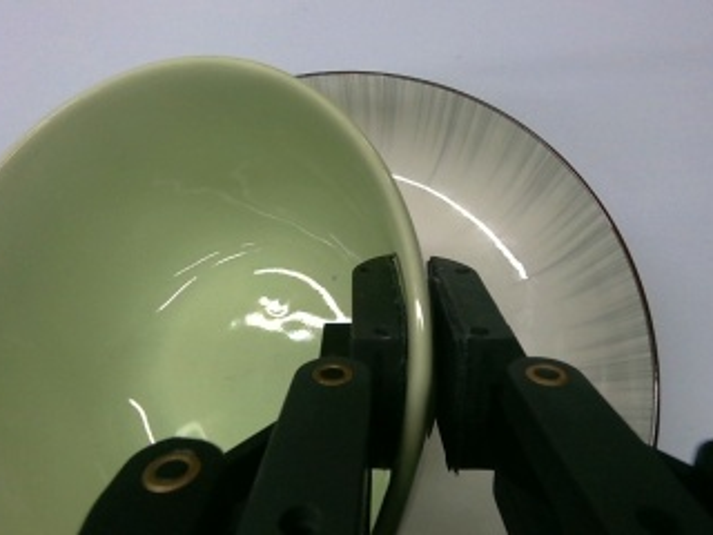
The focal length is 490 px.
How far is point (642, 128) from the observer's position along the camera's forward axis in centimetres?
16.4

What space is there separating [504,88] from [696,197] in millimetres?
75

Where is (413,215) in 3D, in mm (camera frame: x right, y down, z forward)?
(19, -17, 159)

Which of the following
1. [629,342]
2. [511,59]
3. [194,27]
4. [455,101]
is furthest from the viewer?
[194,27]

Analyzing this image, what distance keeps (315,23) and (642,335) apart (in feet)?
0.59

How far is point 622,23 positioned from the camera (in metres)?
0.18

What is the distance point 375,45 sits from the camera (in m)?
0.20

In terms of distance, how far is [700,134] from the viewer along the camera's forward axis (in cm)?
15.9

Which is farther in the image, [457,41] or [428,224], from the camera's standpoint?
[457,41]

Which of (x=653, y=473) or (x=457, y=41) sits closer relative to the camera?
(x=653, y=473)

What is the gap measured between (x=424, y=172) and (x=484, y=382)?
0.10 m

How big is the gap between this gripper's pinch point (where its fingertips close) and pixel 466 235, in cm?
5.0

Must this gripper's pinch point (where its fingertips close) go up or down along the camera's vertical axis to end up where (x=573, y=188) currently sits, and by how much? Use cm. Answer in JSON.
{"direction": "up", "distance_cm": 3.0}

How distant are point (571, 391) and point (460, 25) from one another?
0.18m

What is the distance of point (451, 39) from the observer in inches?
7.65

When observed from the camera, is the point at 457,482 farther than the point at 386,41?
No

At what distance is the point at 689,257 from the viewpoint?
0.14m

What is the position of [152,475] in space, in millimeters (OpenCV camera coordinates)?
(-23, 24, 55)

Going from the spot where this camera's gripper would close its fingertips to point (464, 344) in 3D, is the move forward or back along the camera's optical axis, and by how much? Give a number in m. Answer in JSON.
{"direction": "back", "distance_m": 0.038}

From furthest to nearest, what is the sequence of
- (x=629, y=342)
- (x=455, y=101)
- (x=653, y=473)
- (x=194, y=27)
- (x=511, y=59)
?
(x=194, y=27) > (x=511, y=59) > (x=455, y=101) > (x=629, y=342) > (x=653, y=473)

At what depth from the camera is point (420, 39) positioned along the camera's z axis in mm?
197

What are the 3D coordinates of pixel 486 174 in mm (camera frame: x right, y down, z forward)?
(40, -28, 148)

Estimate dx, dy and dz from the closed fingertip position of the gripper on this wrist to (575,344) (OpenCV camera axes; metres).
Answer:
(0.048, 0.012, 0.018)

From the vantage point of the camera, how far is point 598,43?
180 millimetres

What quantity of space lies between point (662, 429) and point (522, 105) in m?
0.12

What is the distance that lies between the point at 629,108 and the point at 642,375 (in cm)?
10.2

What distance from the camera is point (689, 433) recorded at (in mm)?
127
